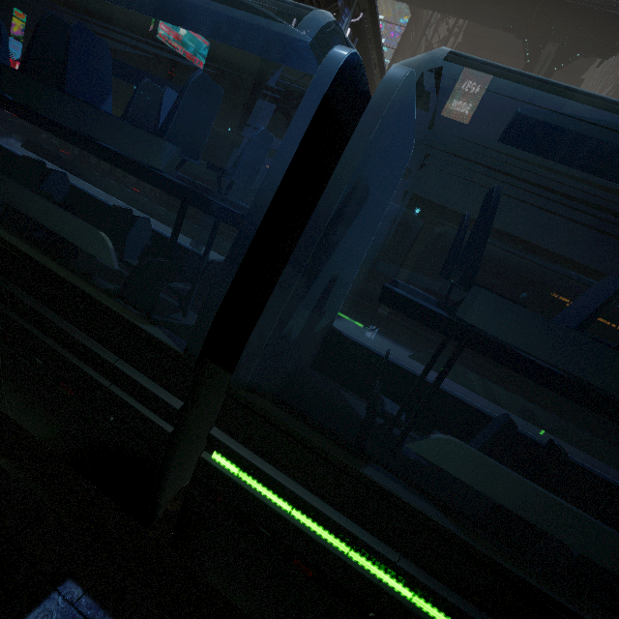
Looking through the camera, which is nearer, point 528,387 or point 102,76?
point 102,76

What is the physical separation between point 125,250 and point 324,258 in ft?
12.1

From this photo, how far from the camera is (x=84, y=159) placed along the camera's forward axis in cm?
1806

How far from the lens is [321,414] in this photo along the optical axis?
3.90 metres

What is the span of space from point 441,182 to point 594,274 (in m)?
12.2

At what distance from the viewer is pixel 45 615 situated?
2422 millimetres

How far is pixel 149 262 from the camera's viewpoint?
327 centimetres

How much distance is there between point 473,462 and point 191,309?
4.31 metres

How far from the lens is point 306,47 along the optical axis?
296 cm

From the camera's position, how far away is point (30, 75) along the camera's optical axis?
10.8 feet

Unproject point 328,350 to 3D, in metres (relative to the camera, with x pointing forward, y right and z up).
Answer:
(4.84, 0.30, -0.64)

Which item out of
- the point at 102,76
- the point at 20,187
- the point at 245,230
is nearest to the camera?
the point at 245,230

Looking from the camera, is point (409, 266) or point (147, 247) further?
point (409, 266)

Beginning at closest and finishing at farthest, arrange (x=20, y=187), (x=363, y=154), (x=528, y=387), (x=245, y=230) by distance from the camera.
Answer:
(x=363, y=154) < (x=245, y=230) < (x=20, y=187) < (x=528, y=387)

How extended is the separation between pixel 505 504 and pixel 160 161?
3687mm

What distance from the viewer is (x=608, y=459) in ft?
12.4

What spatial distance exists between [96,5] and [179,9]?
20816 mm

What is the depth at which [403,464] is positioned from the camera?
3.68m

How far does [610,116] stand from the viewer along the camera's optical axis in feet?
105

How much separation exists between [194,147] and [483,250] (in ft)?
9.47

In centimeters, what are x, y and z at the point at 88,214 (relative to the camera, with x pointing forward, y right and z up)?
(598, -427, 184)

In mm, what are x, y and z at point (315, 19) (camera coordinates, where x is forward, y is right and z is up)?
(11812, 240, 11056)

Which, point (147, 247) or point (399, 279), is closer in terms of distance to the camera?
point (147, 247)
